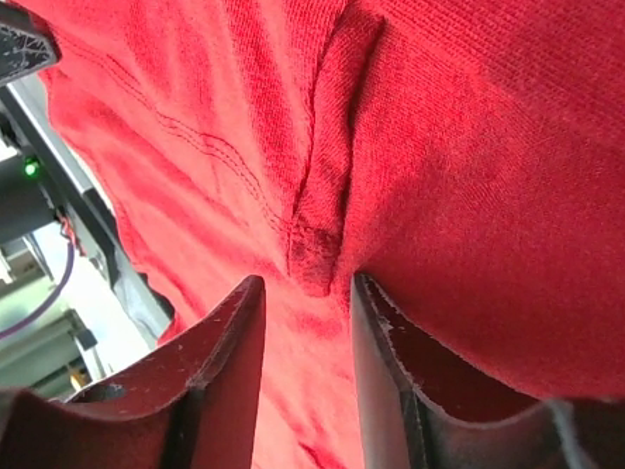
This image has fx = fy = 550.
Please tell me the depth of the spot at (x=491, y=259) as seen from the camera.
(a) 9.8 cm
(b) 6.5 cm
(a) 9.8 cm
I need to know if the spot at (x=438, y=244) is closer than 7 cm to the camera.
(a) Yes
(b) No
(b) No
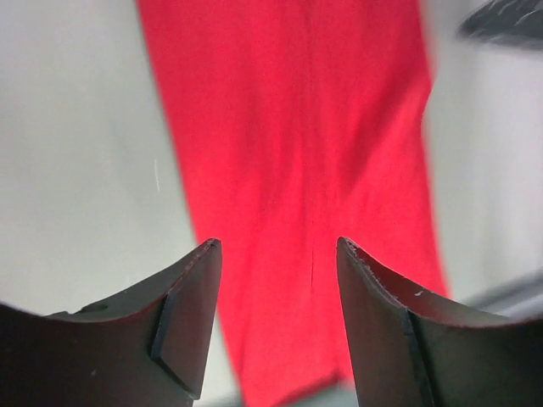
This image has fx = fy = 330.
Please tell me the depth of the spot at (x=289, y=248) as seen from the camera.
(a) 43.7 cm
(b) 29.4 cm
(b) 29.4 cm
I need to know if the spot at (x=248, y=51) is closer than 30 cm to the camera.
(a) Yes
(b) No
(a) Yes
